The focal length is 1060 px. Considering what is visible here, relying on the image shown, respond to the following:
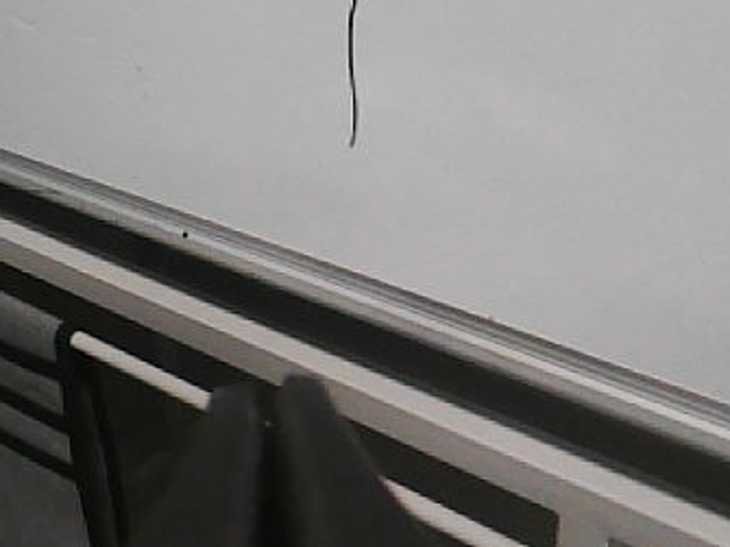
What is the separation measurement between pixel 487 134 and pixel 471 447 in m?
0.13

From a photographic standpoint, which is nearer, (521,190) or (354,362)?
(521,190)

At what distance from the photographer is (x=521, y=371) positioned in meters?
0.40

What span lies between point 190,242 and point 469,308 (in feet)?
0.47

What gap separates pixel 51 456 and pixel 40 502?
0.06 m

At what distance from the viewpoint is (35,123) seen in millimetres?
520

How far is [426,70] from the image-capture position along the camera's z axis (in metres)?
0.37

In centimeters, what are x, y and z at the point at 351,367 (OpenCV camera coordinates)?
(-0.6, 4.0, 46.9)

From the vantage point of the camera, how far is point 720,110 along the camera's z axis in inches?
12.46

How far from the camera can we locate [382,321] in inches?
17.00

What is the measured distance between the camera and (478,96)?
361 mm

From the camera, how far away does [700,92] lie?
31.7cm

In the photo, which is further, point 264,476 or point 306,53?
point 306,53

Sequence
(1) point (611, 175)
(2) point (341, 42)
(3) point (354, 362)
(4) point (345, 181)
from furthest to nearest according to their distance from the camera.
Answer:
(3) point (354, 362)
(4) point (345, 181)
(2) point (341, 42)
(1) point (611, 175)

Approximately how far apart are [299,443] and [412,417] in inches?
13.86

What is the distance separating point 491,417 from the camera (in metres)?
0.44

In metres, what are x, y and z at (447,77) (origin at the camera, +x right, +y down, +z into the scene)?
(0.028, -0.067, 0.365)
